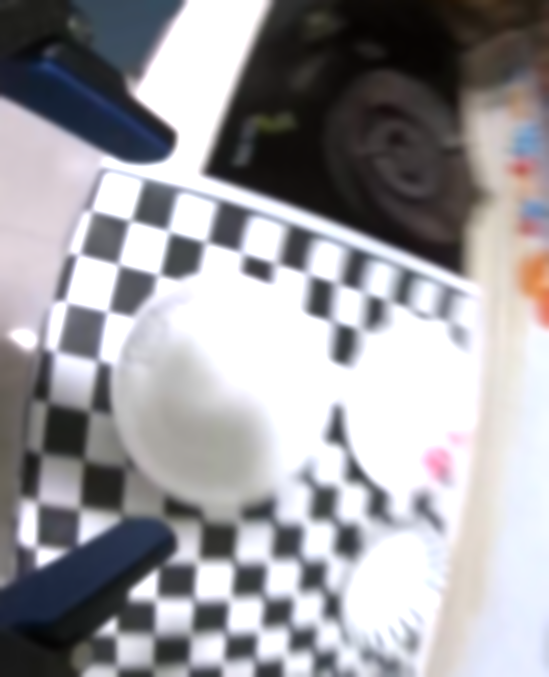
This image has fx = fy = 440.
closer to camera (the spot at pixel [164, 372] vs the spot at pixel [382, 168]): spot at pixel [164, 372]
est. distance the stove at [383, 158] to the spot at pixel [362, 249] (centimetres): 12.2
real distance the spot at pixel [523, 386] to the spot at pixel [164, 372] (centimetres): 45.0
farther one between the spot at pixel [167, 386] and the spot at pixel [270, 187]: spot at pixel [270, 187]
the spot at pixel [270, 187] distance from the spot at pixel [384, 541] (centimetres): 41.1
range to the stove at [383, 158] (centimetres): 46.9
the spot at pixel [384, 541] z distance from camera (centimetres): 44.7
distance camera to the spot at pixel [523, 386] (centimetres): 50.2
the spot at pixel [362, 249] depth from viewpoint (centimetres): 45.8
